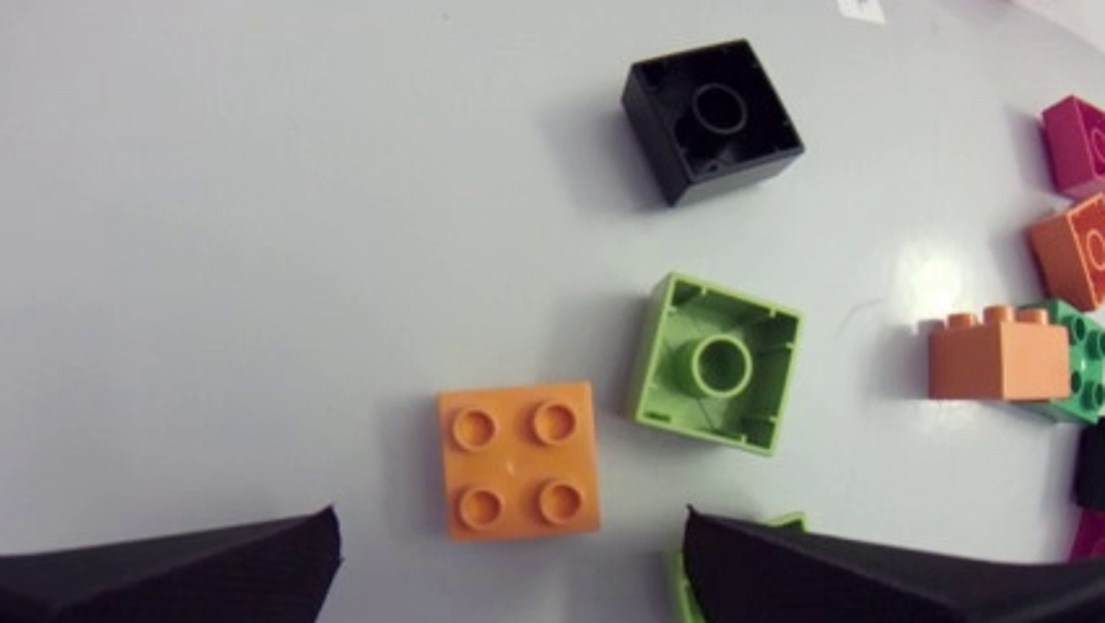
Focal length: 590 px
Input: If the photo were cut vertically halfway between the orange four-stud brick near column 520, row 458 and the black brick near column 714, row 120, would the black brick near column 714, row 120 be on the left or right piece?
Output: Right
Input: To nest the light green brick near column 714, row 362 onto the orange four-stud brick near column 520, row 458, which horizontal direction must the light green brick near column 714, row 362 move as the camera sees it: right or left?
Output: Left
